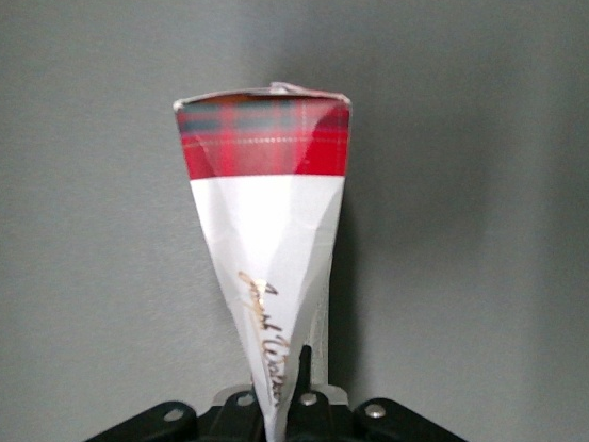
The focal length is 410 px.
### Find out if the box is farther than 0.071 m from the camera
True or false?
true

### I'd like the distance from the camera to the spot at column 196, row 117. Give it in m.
Close to 0.096 m.

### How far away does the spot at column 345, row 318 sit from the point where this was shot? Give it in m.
Around 0.208 m.

